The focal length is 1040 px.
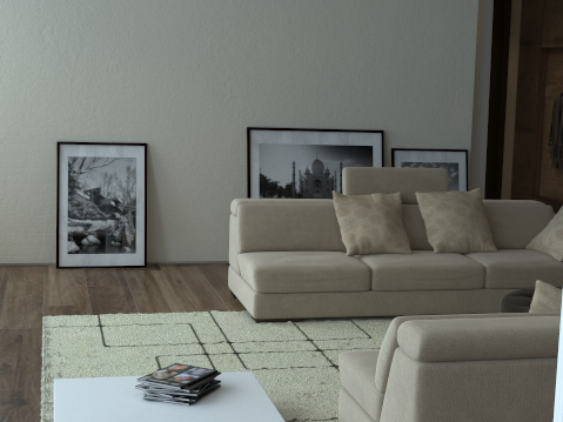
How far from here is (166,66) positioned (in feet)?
27.6

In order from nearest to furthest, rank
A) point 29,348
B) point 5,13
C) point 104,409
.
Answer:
point 104,409, point 29,348, point 5,13

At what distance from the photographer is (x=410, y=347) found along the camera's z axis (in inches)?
146

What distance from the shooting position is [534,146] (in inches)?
464

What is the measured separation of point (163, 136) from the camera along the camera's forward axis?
27.8 feet

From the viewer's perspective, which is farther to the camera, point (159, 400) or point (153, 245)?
point (153, 245)

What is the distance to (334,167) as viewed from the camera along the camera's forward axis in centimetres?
875

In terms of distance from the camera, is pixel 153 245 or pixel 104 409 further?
pixel 153 245

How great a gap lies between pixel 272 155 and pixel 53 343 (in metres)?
3.16

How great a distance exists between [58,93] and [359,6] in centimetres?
256

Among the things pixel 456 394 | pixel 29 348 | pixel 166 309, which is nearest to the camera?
pixel 456 394

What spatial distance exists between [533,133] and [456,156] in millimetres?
3118

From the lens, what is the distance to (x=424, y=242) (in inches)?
287

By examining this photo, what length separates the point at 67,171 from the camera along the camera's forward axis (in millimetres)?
8310

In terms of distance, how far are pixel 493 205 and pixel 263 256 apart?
184 centimetres

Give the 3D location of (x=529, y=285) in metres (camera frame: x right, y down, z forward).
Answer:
(1.67, 0.50, 6.93)

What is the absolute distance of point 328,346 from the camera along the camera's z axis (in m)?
6.08

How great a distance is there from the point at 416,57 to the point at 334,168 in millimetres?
1202

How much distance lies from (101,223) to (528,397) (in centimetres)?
520

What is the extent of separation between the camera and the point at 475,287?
6.85 m

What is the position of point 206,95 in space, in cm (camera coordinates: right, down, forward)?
(-61, -94, 852)

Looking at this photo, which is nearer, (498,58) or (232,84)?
(232,84)

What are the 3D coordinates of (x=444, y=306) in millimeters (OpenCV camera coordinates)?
(1077, 627, 6828)
